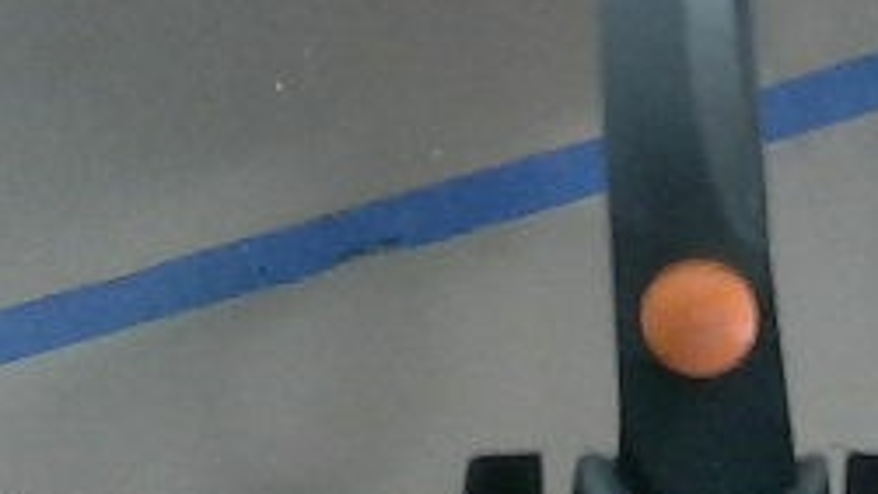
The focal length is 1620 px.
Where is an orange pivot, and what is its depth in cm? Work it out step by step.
Location: (697, 317)
Edges: (638, 320), (760, 320)
Size in the image = 760 - 638 = 122 px
Physical size ≈ 1.1 cm
Distance from the camera = focal length * physical size / size in the image = 1620 * 1.1 / 122 = 14.6 cm
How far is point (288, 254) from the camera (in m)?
0.282
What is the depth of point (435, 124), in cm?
27.8
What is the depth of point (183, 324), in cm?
28.4
